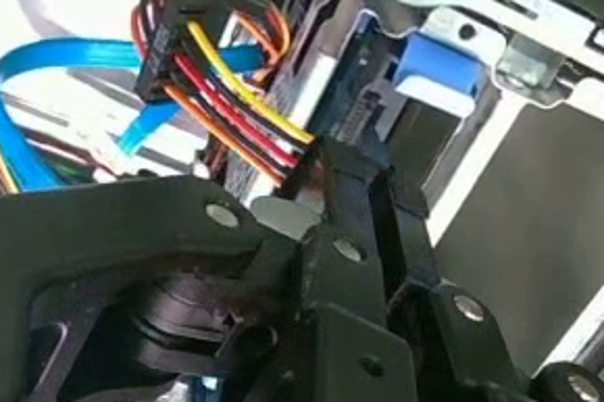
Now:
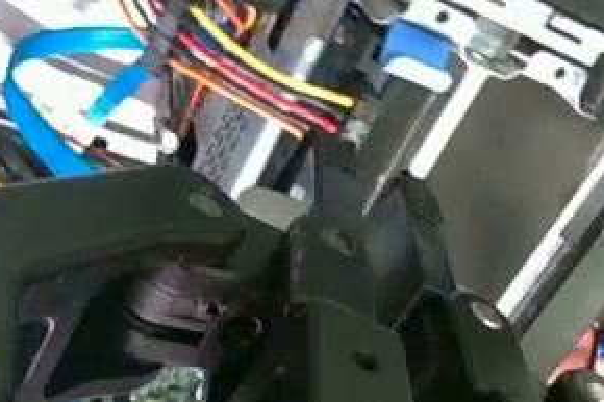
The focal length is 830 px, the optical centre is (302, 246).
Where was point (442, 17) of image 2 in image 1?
[467, 32]
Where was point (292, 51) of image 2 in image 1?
[306, 72]
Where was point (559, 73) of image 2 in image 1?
out of view
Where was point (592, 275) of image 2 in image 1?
out of view
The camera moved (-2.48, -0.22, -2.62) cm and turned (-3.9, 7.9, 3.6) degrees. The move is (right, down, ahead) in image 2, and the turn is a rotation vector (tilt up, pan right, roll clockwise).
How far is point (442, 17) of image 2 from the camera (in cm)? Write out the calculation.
Match in image 1: (467, 32)
Lens distortion: small
Corrected for the turn = (467, 32) rotated by (3.9, -7.9, -3.6) degrees = (337, -32)
Disparity in x = 337 - 442 = -105 px
Pixels from centre = 337 - 302 = 35 px
Depth = (focal length * move right - pixels from centre * move ahead) / disparity = (830 * (-2.48) - 35 * (-2.62)) / (-105) = (-2058.4 - (-91.7)) / (-105) = -1966.7 / (-105) = 18.7 cm
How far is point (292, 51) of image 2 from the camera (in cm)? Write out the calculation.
Match in image 1: (306, 72)
Lens distortion: small
Corrected for the turn = (306, 72) rotated by (3.9, -7.9, -3.6) degrees = (177, 14)
Disparity in x = 177 - 292 = -115 px
Pixels from centre = 177 - 302 = -125 px
Depth = (focal length * move right - pixels from centre * move ahead) / disparity = (830 * (-2.48) - (-125) * (-2.62)) / (-115) = (-2058.4 - 327.5) / (-115) = -2385.9 / (-115) = 20.7 cm
